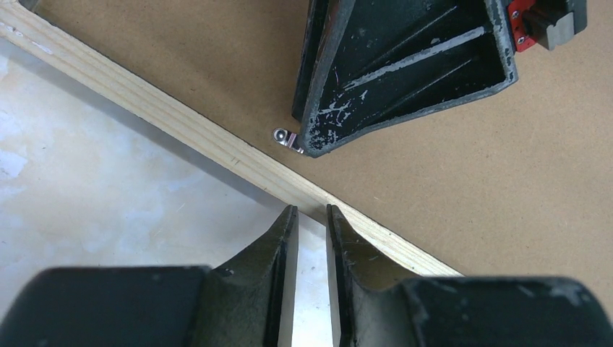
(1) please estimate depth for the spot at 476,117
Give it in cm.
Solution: Roughly 17.5 cm
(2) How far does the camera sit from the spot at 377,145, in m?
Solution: Roughly 0.165 m
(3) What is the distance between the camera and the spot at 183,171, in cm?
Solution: Roughly 15.7 cm
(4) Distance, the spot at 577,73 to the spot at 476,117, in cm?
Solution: Roughly 7.3 cm
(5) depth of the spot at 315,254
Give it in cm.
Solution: Roughly 17.4 cm
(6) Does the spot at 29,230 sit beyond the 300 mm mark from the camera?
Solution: No
